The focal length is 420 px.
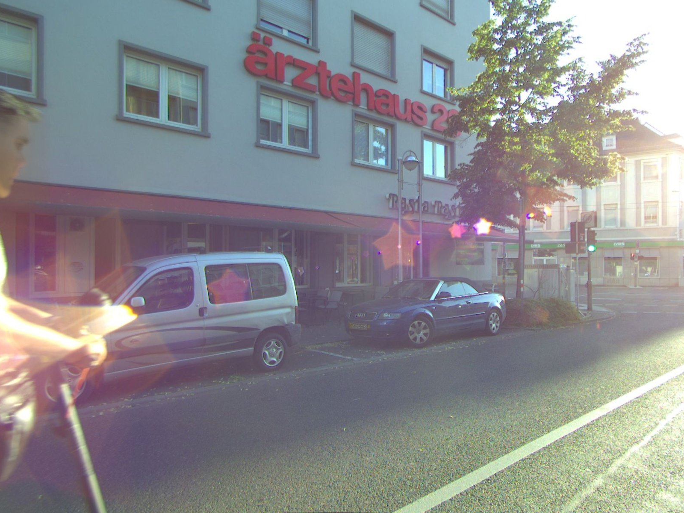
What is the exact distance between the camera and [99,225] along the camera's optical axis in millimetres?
13339

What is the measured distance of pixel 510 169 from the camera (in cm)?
1303

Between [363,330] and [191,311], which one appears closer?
[191,311]

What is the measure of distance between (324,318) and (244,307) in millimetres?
5876

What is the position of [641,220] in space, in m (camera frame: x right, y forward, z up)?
(26.10, 37.02, 2.99)

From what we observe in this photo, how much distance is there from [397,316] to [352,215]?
5.10 meters

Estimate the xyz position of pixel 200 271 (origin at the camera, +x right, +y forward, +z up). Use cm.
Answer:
(-194, 575, -20)

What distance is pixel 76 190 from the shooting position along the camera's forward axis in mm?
8117

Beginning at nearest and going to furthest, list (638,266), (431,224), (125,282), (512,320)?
(125,282) → (512,320) → (431,224) → (638,266)

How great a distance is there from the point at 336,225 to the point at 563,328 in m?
6.24

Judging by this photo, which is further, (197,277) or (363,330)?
(363,330)

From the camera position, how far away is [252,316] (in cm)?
609

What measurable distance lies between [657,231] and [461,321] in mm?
36666

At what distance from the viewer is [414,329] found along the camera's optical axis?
8319mm

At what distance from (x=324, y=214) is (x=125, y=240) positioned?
16.9 ft

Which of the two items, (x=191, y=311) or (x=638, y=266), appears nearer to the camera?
(x=191, y=311)

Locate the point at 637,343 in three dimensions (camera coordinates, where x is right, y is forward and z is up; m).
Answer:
(5.73, 8.24, -1.64)

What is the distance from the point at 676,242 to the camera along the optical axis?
1434 inches

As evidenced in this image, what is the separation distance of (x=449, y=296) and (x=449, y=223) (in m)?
7.06

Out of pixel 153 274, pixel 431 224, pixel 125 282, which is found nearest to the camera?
pixel 125 282

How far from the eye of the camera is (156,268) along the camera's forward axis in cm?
536

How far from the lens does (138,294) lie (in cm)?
506

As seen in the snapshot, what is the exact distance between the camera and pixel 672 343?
8177 mm
